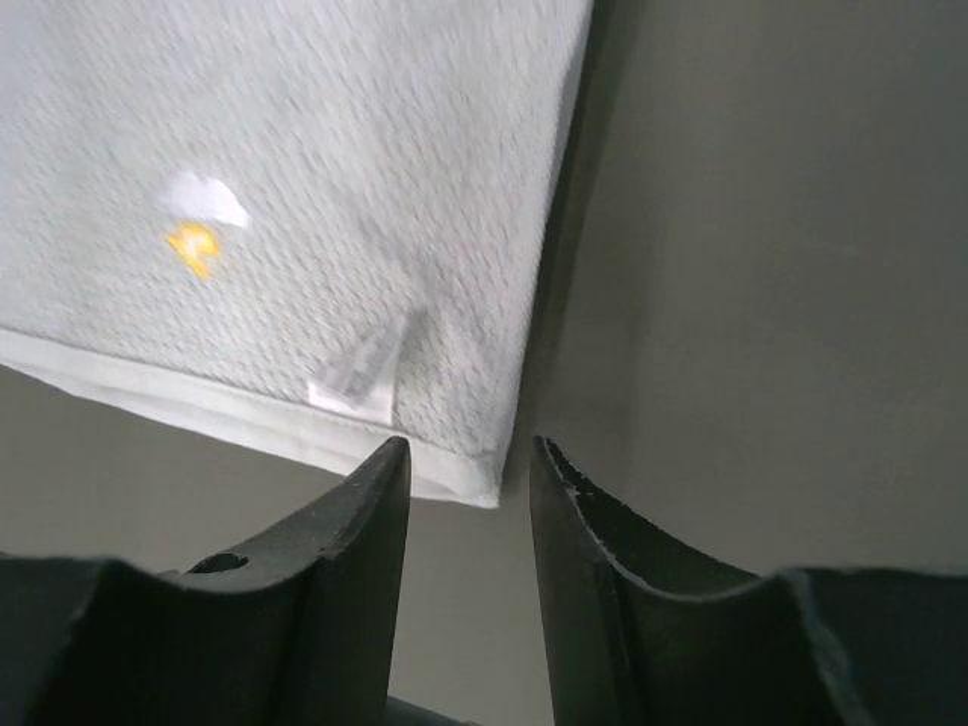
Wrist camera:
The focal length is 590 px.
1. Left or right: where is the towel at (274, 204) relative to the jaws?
left
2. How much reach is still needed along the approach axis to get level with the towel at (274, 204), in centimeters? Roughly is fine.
8
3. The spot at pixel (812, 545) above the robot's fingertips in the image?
no
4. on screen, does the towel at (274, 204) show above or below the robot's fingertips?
above
